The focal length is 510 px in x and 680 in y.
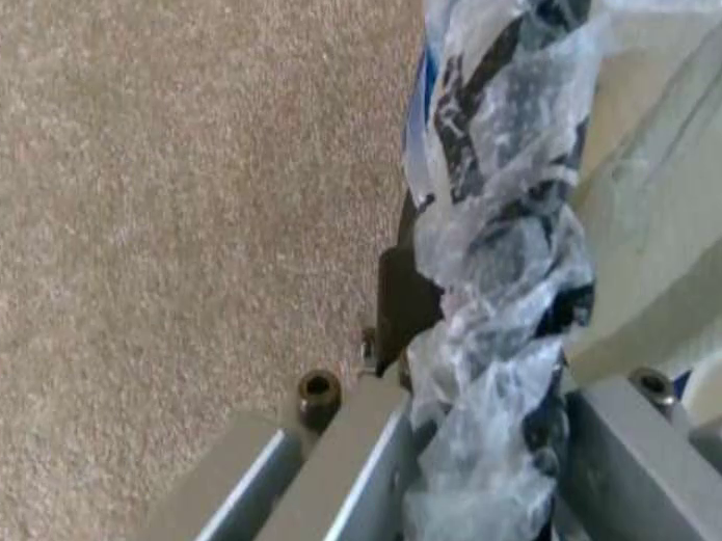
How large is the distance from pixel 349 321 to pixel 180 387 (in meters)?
0.11

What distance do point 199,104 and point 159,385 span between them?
14.3cm

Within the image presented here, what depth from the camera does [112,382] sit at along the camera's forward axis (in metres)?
0.34

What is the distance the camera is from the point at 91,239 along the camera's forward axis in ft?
1.12

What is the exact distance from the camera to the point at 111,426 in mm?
338

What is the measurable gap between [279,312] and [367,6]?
6.69 inches

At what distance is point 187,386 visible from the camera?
339 mm

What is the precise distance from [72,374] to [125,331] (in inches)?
1.52

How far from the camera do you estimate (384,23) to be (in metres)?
0.35

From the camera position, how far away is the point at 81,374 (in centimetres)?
33.9

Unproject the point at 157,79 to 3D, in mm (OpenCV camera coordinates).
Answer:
(-138, -98, 348)

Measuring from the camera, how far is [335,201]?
344 mm

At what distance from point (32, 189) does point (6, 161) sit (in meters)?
0.02

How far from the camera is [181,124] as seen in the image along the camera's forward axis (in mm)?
347

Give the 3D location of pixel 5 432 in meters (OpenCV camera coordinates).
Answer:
(-0.226, 0.077, 0.337)

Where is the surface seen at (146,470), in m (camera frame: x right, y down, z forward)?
(-0.137, 0.096, 0.336)

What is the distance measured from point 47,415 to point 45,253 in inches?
3.09

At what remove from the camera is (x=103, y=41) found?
1.146 ft
